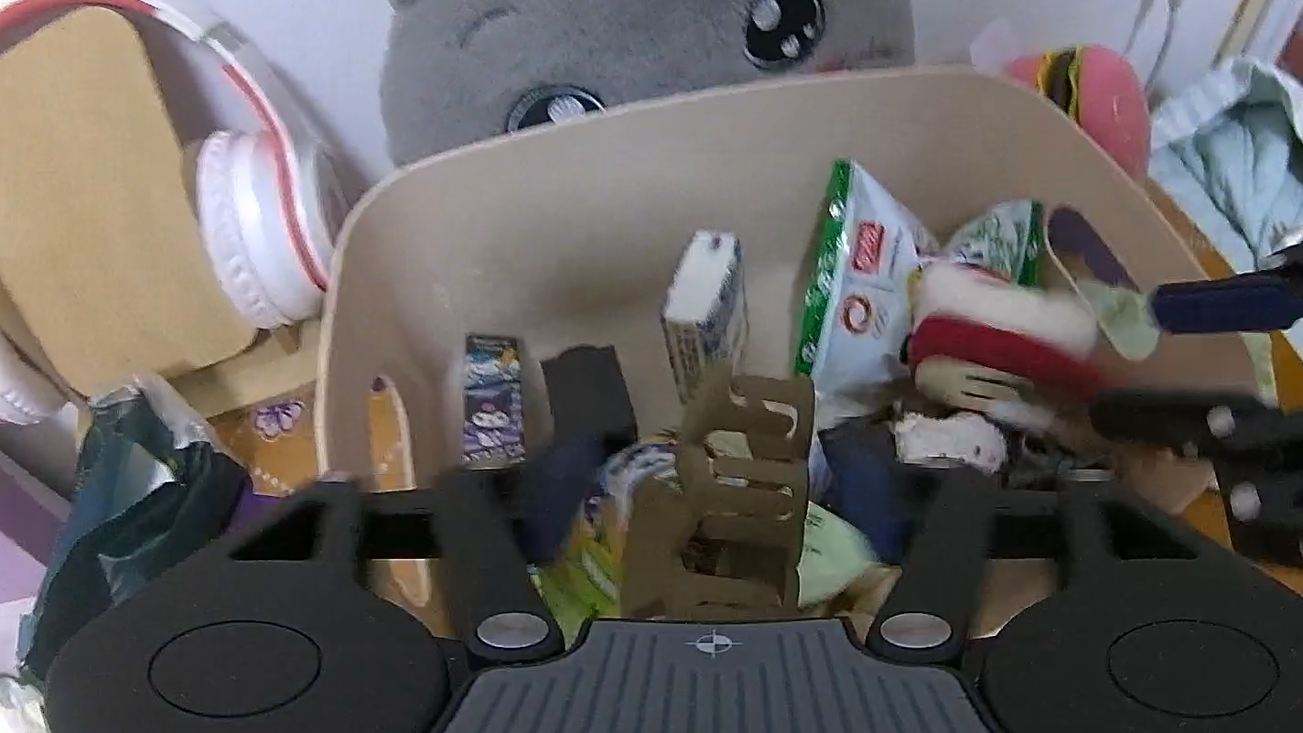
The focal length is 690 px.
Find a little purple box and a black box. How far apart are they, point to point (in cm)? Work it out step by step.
Little purple box: pixel (494, 403), depth ≈ 25.4 cm
Black box: pixel (590, 393), depth ≈ 26.3 cm
Gap across the image ≈ 3.7 cm
Depth gap = 26.3 - 25.4 = 0.9 cm
Distance = sqrt(gap across the image^2 + depth gap^2) = sqrt(3.7^2 + 0.9^2) = 3.8 cm
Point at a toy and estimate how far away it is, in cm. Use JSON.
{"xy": [993, 328], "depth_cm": 22.9}
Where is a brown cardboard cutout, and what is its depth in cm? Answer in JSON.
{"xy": [737, 494], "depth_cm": 12.5}
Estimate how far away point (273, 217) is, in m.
0.221
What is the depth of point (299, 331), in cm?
30.0
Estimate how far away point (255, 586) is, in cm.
6.0
